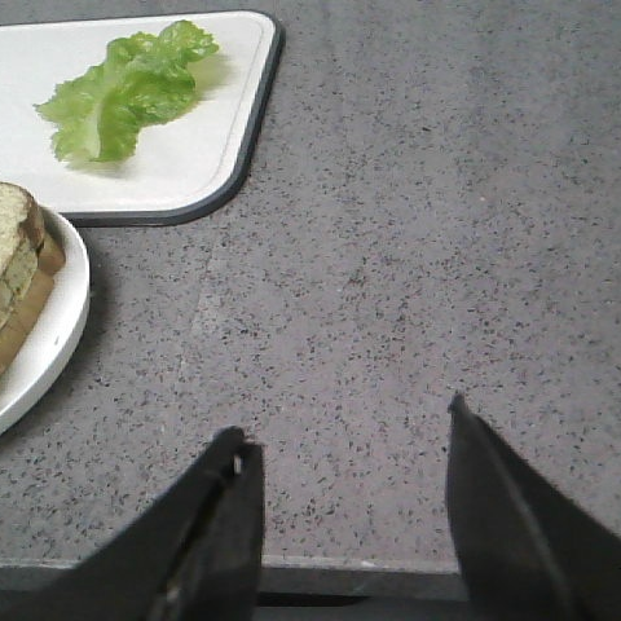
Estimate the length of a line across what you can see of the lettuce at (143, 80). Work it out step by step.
Real size: about 13.8 cm
Opposite edges: (54, 151), (204, 32)
Size in pixels = sqrt((204 - 54)^2 + (151 - 32)^2) = 191 px
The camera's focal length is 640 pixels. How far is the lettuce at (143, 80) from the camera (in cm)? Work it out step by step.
Distance from the camera = focal length * real size / size in pixels = 640 * 13.8 / 191 = 46.2 cm
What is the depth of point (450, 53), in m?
0.467
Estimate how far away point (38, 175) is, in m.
0.418
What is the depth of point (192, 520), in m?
0.082
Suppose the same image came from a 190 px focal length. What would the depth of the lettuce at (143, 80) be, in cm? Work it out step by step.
Distance from the camera = focal length * real size / size in pixels = 190 * 13.8 / 191 = 13.7 cm
